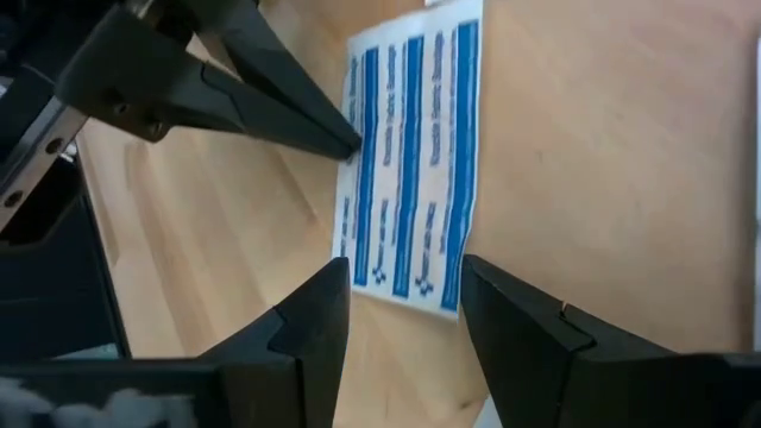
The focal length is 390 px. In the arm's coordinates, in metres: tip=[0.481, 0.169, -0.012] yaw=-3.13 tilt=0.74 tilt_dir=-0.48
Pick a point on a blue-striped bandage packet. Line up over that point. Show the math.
Blue-striped bandage packet: pixel (406, 195)
Spot straight below the gripper: (435, 274)
Gap right in the image ≈ -0.009 m
Gap up in the image ≈ 0.024 m
Image right, in the arm's axes = (cos(yaw), sin(yaw)) = (cos(-3.13), sin(-3.13)) = (-1.000, -0.012)
Image up, in the arm's axes = (-sin(yaw), cos(yaw)) = (0.012, -1.000)
Move = gap right × image right + gap up × image up = -0.009 × (-1.000, -0.012) + 0.024 × (0.012, -1.000) = (0.009, -0.024) m
Target = tip + move = (0.481, 0.169) + (0.009, -0.024) = (0.490, 0.145) m
Distance to move = √(0.009² + (-0.024)²) = 0.026 m
Lined up already (within 0.02 m)? 0.026 ≥ 0.02, so no
